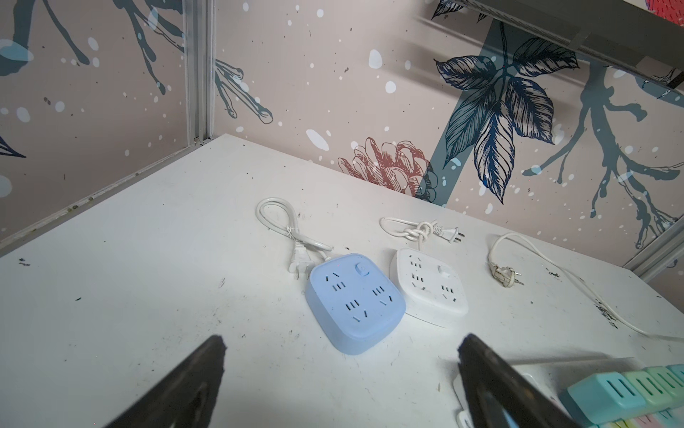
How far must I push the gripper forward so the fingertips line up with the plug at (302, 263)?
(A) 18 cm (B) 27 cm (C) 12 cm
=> A
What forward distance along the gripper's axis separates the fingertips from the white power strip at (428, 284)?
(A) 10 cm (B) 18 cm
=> B
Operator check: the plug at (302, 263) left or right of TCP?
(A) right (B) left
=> B
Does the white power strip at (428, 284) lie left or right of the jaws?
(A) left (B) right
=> B
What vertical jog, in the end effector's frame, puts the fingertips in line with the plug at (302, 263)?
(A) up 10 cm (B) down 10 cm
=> B
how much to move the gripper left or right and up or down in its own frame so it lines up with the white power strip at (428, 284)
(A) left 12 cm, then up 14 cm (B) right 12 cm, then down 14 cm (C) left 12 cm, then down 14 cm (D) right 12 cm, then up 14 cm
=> B
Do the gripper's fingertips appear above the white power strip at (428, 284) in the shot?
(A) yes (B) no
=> B
